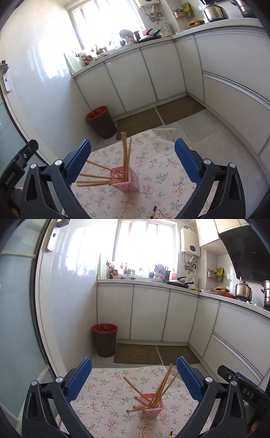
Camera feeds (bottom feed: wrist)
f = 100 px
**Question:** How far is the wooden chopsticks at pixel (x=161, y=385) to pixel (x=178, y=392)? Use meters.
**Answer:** about 0.195 meters

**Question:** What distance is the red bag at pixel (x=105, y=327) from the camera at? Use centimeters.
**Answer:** about 111.8 centimeters

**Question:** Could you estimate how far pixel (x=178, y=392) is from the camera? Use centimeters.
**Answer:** about 41.2 centimeters

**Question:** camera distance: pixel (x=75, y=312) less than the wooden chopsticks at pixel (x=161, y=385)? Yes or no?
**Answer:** no

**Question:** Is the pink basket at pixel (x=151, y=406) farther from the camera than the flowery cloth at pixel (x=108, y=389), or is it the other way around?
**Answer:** the flowery cloth

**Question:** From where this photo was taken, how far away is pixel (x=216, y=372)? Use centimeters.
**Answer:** about 68.9 centimeters

